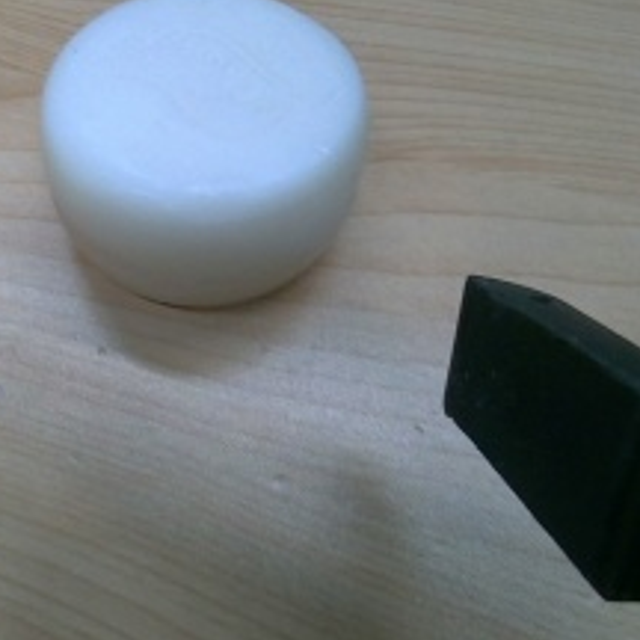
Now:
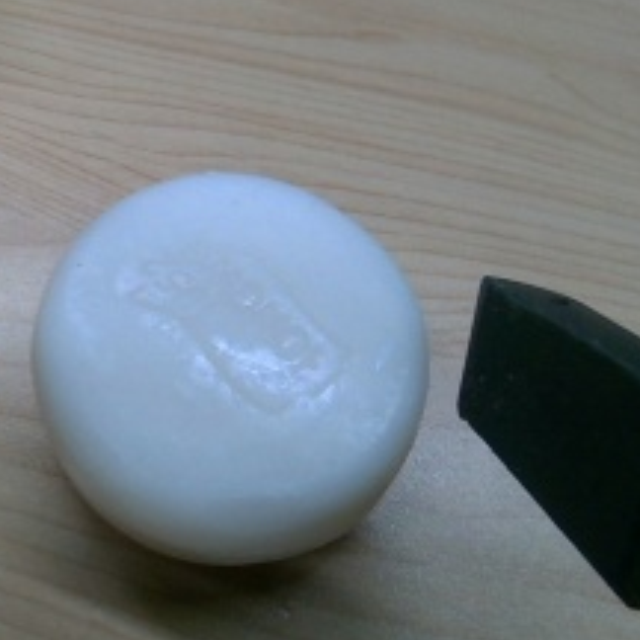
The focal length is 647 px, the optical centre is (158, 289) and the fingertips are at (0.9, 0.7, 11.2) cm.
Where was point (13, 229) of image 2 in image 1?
[25, 85]
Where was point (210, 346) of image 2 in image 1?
[187, 95]
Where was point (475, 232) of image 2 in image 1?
[432, 66]
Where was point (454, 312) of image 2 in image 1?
[414, 127]
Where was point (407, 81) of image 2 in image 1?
out of view
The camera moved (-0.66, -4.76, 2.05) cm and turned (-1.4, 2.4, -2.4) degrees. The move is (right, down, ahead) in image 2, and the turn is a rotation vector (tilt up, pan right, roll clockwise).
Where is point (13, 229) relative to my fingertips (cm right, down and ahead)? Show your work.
In image 1: (25, 85)
Lens distortion: small
Corrected for the turn = (25, 85) rotated by (1.4, -2.4, 2.4) degrees = (4, 59)
Parallax in y = 59 - 229 = -170 px
Pixels from centre = 59 - 289 = -230 px
Depth = (focal length × move down - pixels from centre × move ahead) / parallax = (647 × (-4.76) - (-230) × 2.05) / (-170) = (-3079.72 - (-471.5)) / (-170) = -2608.22 / (-170) = 15.3 cm
Right of the camera = (x - centre x) × depth / focal length = (13 - 158) × 15.3 / 647 = -3.4 cm
Down from the camera = (y - centre y) × depth / focal length = (229 - 289) × 15.3 / 647 = -1.4 cm
From the fingertips = (right, down, depth) - fingertips = (-3.4, -1.4, 15.3) - (0.9, 0.7, 11.2) = (-4.3, -2.1, 4.1) cm
Between the fingers? no
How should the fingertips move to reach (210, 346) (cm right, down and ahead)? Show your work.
In image 1: (187, 95)
Lens distortion: small
Corrected for the turn = (187, 95) rotated by (1.4, -2.4, 2.4) degrees = (168, 79)
Parallax in y = 79 - 346 = -267 px
Pixels from centre = 79 - 289 = -210 px
Depth = (focal length × move down - pixels from centre × move ahead) / parallax = (647 × (-4.76) - (-210) × 2.05) / (-267) = (-3079.72 - (-430.5)) / (-267) = -2649.22 / (-267) = 9.9 cm
Right of the camera = (x - centre x) × depth / focal length = (210 - 158) × 9.9 / 647 = 0.8 cm
Down from the camera = (y - centre y) × depth / focal length = (346 - 289) × 9.9 / 647 = 0.9 cm
From the fingertips = (right, down, depth) - fingertips = (0.8, 0.9, 9.9) - (0.9, 0.7, 11.2) = (-0.1, 0.2, -1.3) cm
Between the fingers? yes
